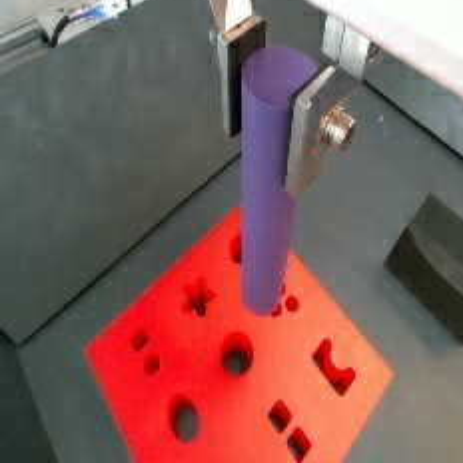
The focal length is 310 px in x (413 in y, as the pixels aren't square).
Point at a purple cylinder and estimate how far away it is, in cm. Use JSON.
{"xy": [270, 80], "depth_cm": 13.3}
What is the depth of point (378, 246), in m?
0.449
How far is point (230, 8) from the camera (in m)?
0.131
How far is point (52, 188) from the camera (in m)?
0.368
